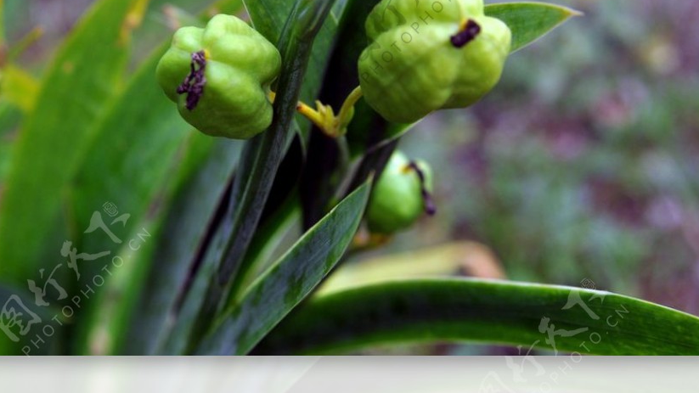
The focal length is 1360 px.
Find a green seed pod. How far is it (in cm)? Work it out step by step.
Pixel: (430, 52)
Opposite edges: (364, 91), (493, 18)
Apparent size = √((493 − 364)² + (91 − 18)²) = 148 px
Real size ≈ 2.5 cm
Distance = focal length × real size / apparent size = 1360 × 2.5 / 148 = 23.0 cm
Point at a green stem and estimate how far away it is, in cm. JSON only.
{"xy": [293, 66], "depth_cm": 23.7}
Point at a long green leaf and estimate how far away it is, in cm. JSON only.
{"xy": [490, 319], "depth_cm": 28.0}
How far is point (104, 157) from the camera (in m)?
0.331
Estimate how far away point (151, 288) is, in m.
0.335
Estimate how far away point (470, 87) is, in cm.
22.8
